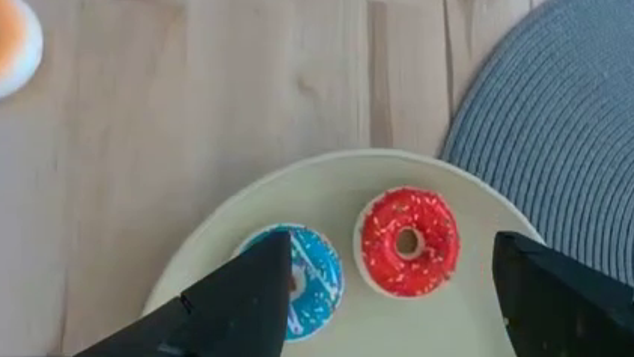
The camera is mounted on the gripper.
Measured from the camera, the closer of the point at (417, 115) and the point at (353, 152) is the point at (353, 152).
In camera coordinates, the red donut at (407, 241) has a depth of 23 cm.
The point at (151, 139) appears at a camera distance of 22 cm.
